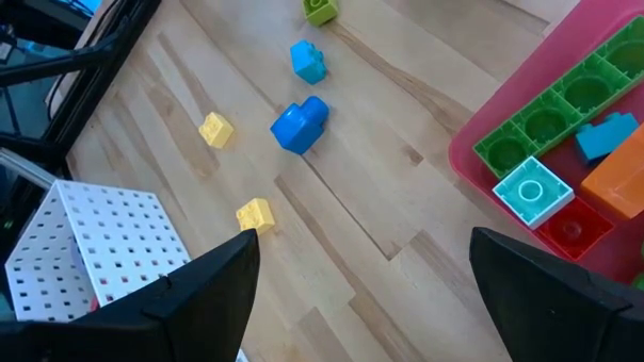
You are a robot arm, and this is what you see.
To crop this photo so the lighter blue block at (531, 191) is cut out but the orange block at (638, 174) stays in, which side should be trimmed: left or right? left
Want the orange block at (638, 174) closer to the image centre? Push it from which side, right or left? right
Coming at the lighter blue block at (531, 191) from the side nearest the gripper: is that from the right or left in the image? left
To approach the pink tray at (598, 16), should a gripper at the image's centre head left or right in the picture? right
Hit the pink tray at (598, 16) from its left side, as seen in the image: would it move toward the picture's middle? no
